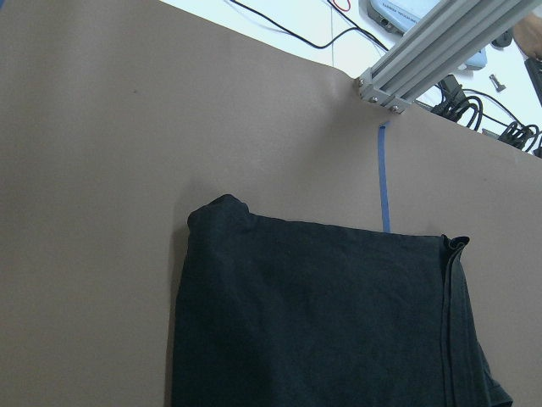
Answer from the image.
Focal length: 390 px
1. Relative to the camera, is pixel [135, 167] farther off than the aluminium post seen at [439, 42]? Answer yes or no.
No
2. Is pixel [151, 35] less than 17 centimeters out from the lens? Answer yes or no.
No
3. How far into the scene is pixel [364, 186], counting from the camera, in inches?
Maybe 17.2 inches.
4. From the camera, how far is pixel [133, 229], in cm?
I'd say 30.8 centimeters.
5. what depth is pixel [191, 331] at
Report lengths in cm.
About 29.7 centimeters from the camera.
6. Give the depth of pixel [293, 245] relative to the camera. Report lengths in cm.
Roughly 36.5 centimeters.
